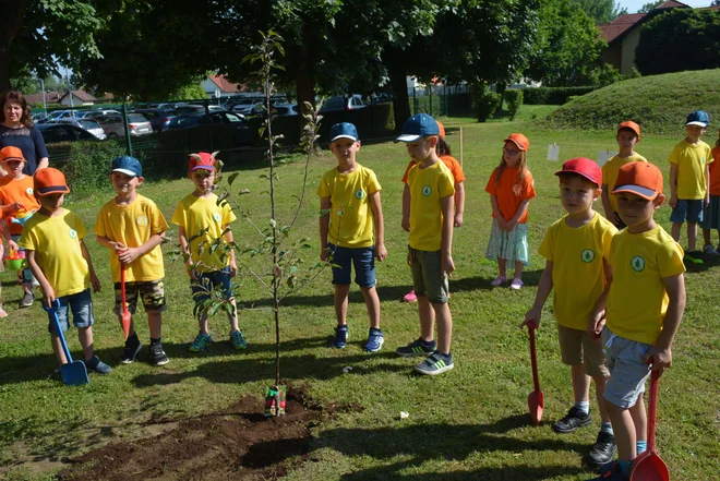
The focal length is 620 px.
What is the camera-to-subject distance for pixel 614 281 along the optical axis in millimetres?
3354

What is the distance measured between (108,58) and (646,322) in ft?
87.1

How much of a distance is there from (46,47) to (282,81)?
8.08 meters

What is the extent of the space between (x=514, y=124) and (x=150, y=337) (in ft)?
86.9

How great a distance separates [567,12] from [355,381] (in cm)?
5656

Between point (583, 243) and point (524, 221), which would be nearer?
point (583, 243)

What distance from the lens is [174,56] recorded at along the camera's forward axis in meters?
20.3

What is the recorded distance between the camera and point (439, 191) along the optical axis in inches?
191

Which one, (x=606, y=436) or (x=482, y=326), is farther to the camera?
(x=482, y=326)

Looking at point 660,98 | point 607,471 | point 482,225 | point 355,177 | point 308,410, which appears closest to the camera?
point 607,471

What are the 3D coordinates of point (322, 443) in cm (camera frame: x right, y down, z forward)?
(-24, 130, 398)

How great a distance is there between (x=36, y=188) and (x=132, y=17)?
549 inches

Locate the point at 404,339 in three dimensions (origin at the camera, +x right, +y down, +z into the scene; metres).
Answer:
(0.40, 0.91, 5.66)

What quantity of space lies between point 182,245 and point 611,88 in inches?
1141

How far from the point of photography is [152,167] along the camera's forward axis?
1775 centimetres

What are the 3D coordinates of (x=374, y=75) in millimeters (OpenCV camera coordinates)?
(513, -5736, 21562)

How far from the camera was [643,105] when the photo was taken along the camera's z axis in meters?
25.7

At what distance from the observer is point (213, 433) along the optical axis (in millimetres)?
4094

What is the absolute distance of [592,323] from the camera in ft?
11.9

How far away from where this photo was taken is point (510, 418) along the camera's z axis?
13.8ft

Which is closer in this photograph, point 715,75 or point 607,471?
point 607,471

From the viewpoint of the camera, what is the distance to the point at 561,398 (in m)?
4.42

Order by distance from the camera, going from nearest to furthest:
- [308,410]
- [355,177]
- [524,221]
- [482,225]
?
[308,410], [355,177], [524,221], [482,225]
